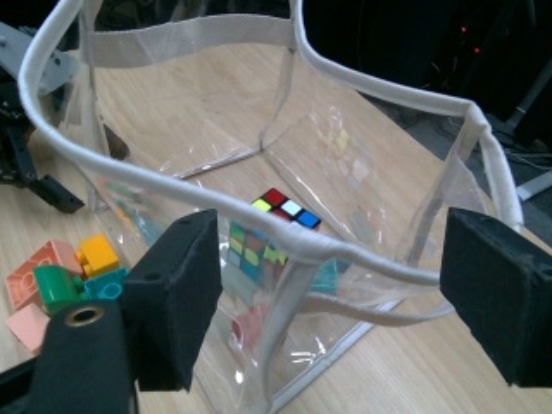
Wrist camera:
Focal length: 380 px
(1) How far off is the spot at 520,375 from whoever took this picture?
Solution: Around 7 centimetres.
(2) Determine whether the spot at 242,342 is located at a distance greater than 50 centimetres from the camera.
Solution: No
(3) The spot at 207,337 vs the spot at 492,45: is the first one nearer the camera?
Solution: Yes
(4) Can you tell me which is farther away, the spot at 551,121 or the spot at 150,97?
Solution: The spot at 551,121, it's more distant.
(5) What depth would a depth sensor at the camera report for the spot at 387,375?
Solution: Somewhere near 30 centimetres.
